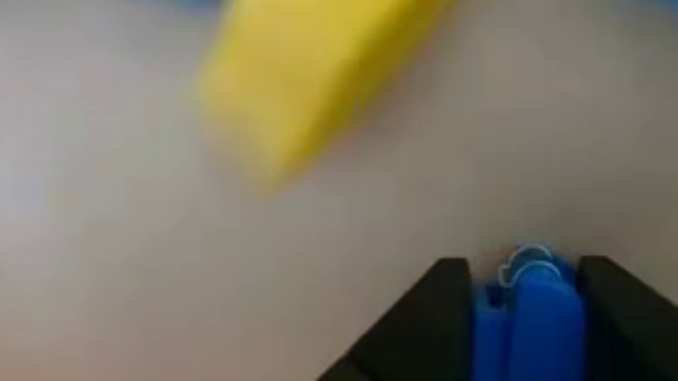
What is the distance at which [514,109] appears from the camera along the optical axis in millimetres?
109

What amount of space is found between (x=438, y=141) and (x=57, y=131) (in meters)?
0.067

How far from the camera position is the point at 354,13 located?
9.2 centimetres

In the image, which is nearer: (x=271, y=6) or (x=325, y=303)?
(x=271, y=6)

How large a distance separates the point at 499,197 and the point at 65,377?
0.088 meters

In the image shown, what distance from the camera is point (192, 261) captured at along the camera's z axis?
136 millimetres

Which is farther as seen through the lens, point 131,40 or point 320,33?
point 131,40

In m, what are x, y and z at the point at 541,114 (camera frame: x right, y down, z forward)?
(0.028, -0.011, 0.108)

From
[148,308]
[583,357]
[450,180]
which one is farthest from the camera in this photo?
[148,308]

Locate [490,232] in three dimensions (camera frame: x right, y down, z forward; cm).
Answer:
(2.2, 0.6, 11.5)

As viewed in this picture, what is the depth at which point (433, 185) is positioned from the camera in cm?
11.7

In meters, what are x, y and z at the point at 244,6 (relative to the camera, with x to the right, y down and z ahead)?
(-0.011, -0.022, 0.098)

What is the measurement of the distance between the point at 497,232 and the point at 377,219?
1.9cm

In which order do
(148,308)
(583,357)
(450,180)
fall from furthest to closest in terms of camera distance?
1. (148,308)
2. (450,180)
3. (583,357)

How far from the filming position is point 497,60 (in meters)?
0.108

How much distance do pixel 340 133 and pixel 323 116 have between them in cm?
1.9

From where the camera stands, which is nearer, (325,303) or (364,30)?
(364,30)

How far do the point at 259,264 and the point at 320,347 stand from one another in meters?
0.017

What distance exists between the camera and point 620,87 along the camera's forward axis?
0.103 m

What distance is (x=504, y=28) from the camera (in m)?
0.107

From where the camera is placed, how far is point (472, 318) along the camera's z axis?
0.087m

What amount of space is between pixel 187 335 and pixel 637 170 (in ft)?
0.260

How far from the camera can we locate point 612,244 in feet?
0.353
